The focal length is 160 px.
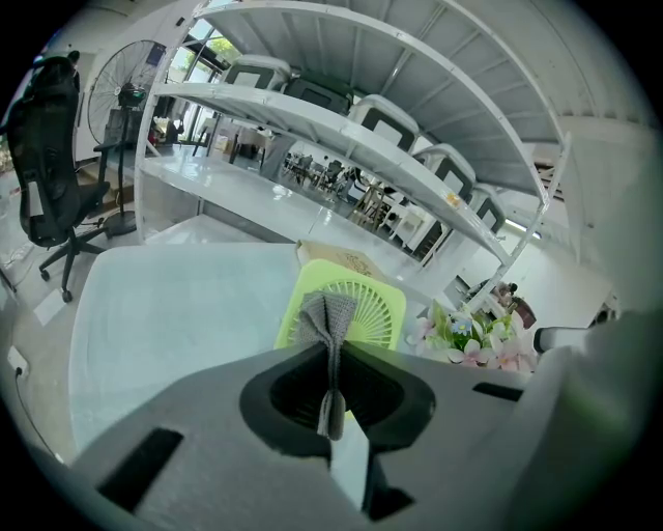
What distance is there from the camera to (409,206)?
311.7 centimetres

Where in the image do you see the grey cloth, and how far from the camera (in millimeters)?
[329,325], 98 millimeters

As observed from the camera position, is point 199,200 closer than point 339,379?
No

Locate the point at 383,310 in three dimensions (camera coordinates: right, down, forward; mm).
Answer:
(59, 52, 164)

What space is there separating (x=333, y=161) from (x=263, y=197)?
405.0cm

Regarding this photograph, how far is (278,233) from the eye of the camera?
1.812ft

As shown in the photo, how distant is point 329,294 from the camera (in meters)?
0.106

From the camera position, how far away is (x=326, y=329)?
3.83 inches

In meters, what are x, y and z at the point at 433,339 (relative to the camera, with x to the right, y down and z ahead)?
(0.211, 0.157, 0.269)

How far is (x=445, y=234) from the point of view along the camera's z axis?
113.0 centimetres

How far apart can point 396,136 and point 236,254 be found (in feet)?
2.406

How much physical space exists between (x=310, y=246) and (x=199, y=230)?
1119 mm

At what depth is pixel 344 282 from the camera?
15.3cm

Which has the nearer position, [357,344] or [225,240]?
[357,344]

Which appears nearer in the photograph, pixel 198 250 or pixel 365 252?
pixel 198 250

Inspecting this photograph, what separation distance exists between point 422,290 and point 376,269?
0.429m

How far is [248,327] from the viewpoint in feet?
0.614

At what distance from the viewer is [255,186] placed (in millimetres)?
749
